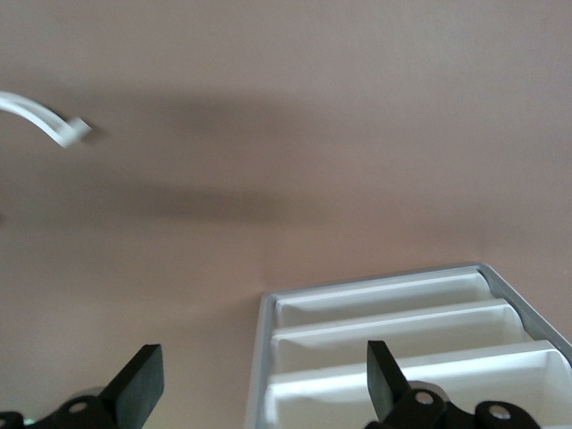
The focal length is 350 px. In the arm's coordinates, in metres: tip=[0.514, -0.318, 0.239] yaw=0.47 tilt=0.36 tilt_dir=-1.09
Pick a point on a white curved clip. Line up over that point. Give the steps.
White curved clip: at (66, 133)
Spot straight below the gripper: (277, 178)
Error right in the image ≈ -0.211 m
Error up in the image ≈ 0.058 m
Image right, in the arm's axes = (cos(yaw), sin(yaw)) = (cos(0.47), sin(0.47)) = (0.892, 0.453)
Image up, in the arm's axes = (-sin(yaw), cos(yaw)) = (-0.453, 0.892)
Move = error right · image right + error up · image up = -0.211 · (0.892, 0.453) + 0.058 · (-0.453, 0.892) = (-0.214, -0.044) m
Target = tip + move = (0.514, -0.318) + (-0.214, -0.044) = (0.300, -0.362) m
Distance to move = √((-0.214)² + (-0.044)²) = 0.218 m
Already lined up (within 0.02 m)? 0.218 ≥ 0.02, so no
